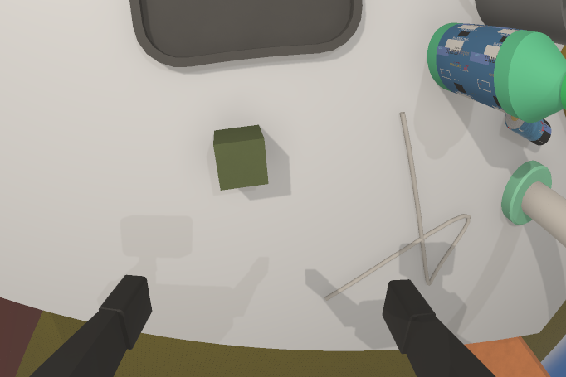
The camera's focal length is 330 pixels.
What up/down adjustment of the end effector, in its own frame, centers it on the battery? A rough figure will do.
7 centimeters up.
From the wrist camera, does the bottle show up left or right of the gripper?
Right.
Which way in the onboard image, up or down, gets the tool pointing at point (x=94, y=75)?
Up.
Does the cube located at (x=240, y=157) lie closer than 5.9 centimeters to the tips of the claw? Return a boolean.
False
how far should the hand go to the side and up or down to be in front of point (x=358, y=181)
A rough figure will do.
9 centimeters right, then 0 centimeters up.
